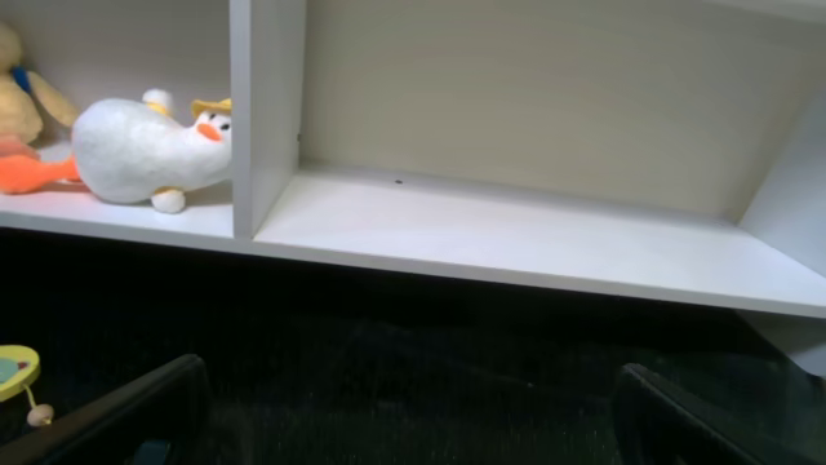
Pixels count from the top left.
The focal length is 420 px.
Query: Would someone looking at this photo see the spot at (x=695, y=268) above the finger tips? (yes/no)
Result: Yes
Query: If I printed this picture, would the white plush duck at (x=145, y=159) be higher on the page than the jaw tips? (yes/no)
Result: Yes
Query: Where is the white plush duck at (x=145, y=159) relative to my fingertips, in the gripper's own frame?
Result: Left by 205mm / down by 25mm / forward by 230mm
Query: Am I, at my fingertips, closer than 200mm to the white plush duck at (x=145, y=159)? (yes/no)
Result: No
